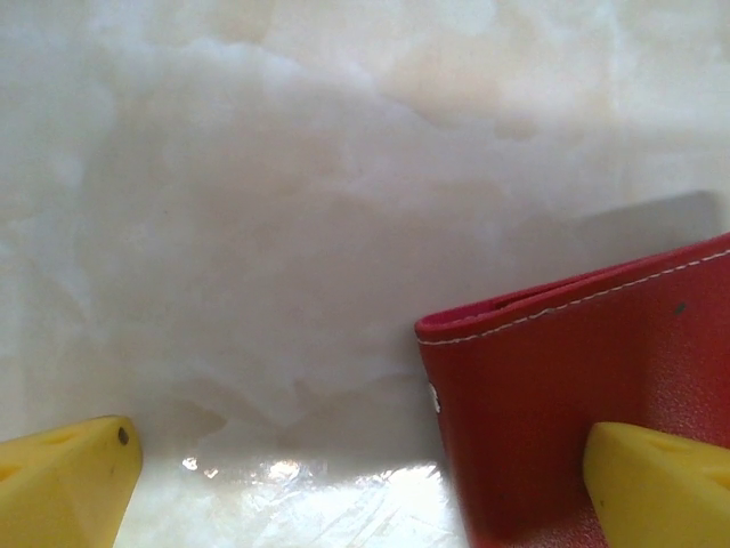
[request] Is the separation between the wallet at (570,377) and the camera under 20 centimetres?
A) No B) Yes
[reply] B
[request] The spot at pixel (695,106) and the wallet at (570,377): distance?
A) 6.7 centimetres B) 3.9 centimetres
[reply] A
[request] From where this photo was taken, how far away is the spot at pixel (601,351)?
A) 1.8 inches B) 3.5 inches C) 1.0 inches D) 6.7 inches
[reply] B
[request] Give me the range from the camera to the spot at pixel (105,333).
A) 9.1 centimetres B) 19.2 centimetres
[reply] A
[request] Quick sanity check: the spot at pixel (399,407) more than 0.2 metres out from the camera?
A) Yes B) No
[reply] B
